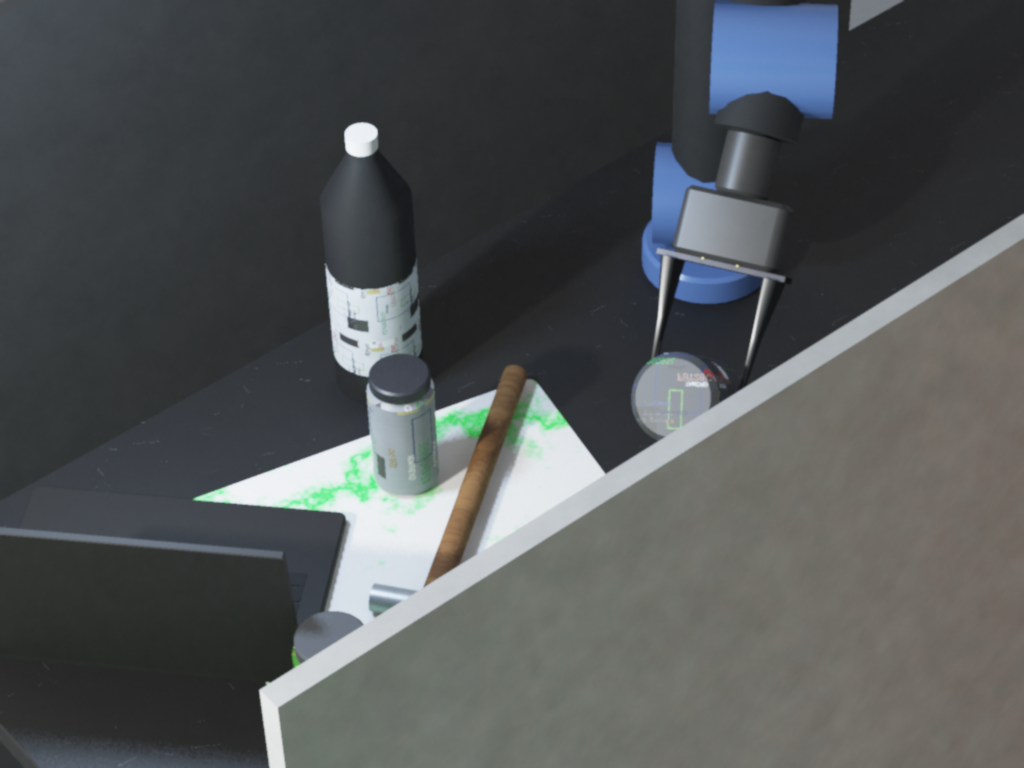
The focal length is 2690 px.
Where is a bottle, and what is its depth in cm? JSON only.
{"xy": [369, 262], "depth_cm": 255.5}
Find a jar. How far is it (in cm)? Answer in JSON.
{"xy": [402, 424], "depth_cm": 252.0}
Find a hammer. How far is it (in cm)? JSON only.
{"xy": [467, 490], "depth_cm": 256.1}
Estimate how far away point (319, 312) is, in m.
3.24
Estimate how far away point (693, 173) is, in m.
2.72
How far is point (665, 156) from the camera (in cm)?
273.5
